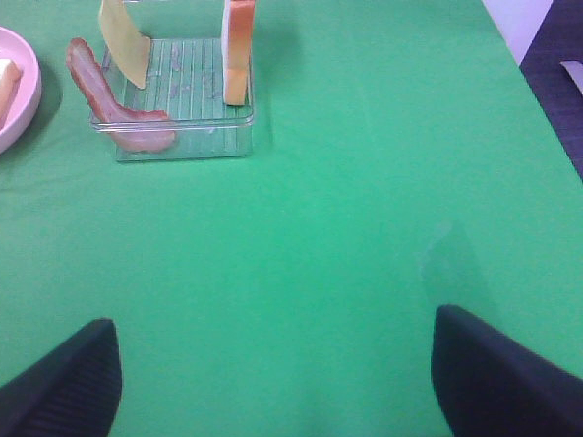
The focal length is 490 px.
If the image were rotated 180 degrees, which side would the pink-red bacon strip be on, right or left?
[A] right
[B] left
A
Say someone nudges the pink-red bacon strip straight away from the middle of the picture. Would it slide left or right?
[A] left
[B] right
A
